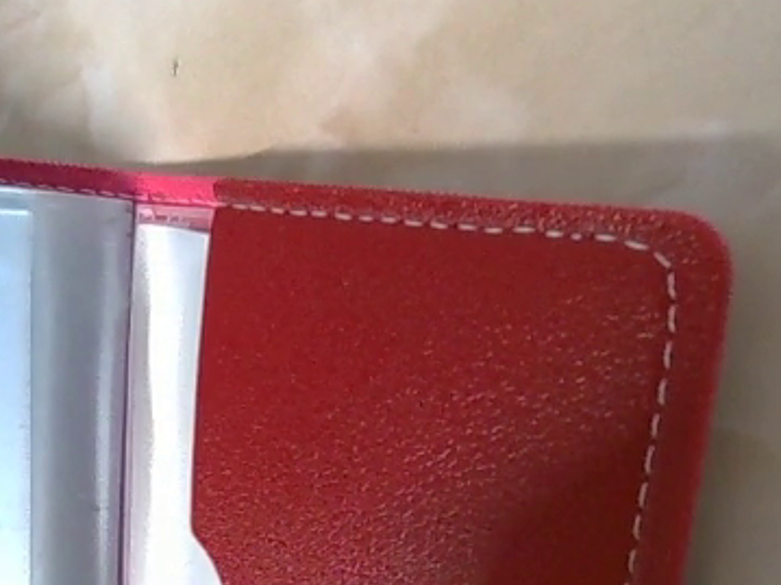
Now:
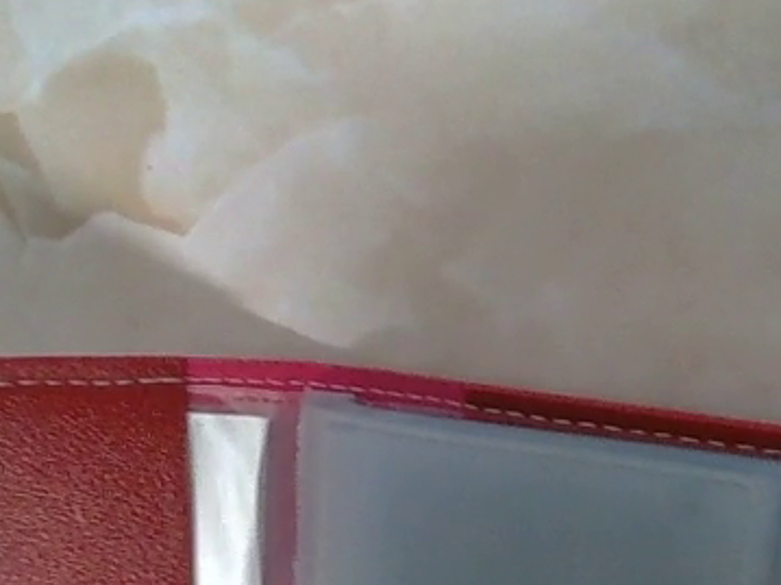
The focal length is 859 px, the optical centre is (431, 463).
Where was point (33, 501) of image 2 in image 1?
out of view
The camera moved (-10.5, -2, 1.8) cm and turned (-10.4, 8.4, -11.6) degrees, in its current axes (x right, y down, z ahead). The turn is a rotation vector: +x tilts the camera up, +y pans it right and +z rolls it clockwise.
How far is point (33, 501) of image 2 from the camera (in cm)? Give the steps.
Same point in image 1: out of view, so can't triangulate
Estimated depth ≈ 11.7 cm
